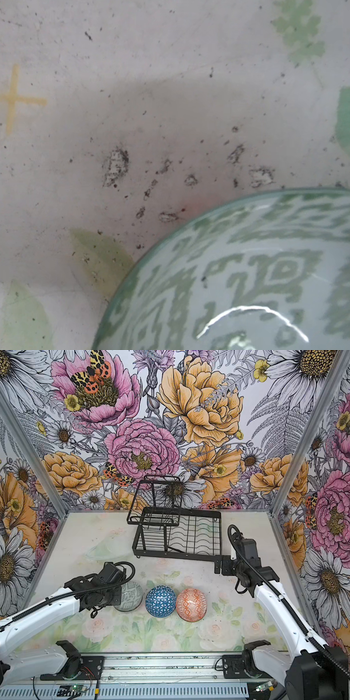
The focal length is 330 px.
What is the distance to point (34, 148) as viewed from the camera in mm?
153

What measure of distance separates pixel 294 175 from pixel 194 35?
7.9cm

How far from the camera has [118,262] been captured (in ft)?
0.523

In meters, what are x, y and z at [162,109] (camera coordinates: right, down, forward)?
(-0.008, -0.029, 0.167)

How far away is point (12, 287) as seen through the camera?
147mm

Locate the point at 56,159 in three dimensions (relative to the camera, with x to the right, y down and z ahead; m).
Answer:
(-0.058, -0.007, 0.155)

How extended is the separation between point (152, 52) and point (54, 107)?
0.176ft

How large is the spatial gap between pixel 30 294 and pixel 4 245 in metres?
0.027

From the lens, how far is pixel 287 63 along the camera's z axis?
18.1 centimetres

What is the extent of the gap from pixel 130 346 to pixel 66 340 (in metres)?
0.070

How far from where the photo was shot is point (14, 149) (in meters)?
0.151

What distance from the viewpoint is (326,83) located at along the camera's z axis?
0.604 feet

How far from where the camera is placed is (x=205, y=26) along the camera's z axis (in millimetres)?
174

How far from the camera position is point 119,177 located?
0.161 m

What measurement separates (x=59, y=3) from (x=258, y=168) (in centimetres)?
12.1

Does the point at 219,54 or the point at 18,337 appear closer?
the point at 18,337

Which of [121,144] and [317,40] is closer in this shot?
[121,144]

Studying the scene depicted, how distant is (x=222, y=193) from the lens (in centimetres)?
17.1

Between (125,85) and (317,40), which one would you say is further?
(317,40)

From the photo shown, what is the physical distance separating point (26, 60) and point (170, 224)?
0.336 ft

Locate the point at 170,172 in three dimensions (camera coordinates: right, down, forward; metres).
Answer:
(-0.004, -0.001, 0.167)
